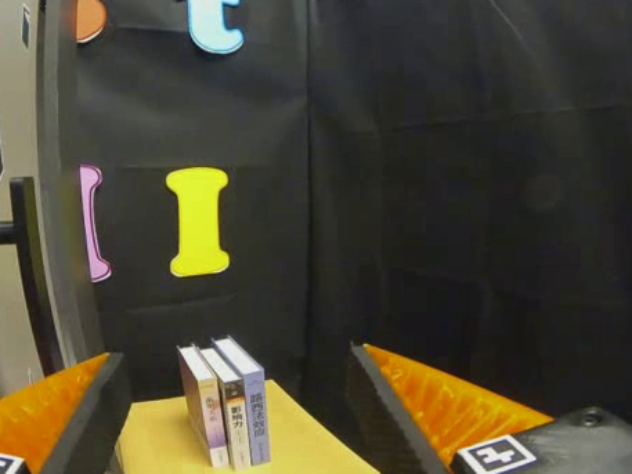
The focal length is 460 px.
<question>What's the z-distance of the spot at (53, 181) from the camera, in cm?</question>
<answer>It's about 38.7cm away.</answer>
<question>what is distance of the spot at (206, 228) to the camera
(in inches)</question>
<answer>Estimated at 42.4in.</answer>
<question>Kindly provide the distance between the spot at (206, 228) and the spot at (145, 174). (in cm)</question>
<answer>Straight line: 21.6cm.</answer>
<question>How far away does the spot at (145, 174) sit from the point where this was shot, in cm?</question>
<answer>Looks like 97.2cm.</answer>
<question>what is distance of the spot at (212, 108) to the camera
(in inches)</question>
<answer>40.7in or so.</answer>
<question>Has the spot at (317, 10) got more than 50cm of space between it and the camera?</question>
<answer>yep</answer>
